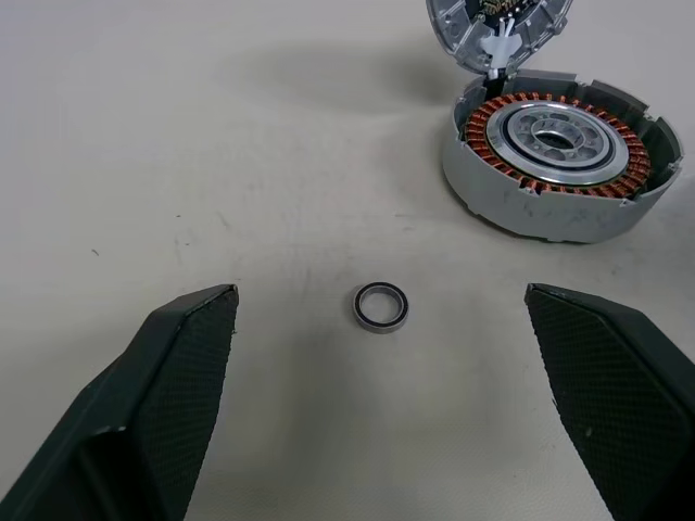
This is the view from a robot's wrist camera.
farther object (point (558, 220) | point (144, 329)) = point (558, 220)
measured depth of point (536, 213) (inches) = 6
lens-to-point (366, 175) distance (inches) = 8
point (366, 175) → point (558, 220) length (inches) = 3
